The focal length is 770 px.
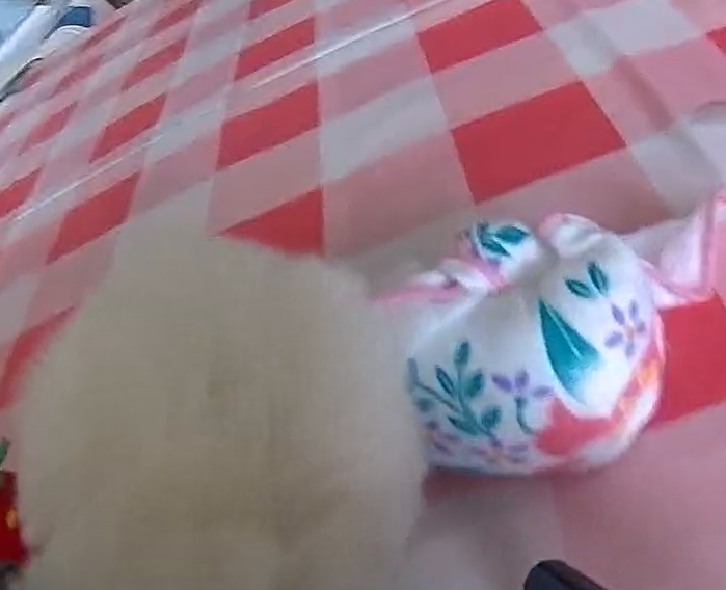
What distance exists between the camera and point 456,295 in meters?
0.149

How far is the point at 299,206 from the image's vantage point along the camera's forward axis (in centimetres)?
28.0

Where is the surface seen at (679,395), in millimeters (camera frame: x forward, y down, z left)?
(154, 20, -68)

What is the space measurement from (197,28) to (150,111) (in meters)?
0.116

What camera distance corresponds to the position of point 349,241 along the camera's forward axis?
0.250 metres

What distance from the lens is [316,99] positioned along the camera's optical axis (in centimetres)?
34.4

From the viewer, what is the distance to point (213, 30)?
504 millimetres

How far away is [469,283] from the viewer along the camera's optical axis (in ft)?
0.490

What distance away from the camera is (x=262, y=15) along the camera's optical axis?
1.571ft

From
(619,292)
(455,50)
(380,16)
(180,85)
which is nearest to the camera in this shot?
(619,292)

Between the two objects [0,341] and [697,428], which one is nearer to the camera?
[697,428]

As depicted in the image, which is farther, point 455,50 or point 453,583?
point 455,50

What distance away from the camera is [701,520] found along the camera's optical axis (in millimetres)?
132

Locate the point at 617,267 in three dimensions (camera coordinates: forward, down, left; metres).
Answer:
(0.136, -0.006, -0.046)

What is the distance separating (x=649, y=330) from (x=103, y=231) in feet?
0.910

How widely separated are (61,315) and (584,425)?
24.2 cm

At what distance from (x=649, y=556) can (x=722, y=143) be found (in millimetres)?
125
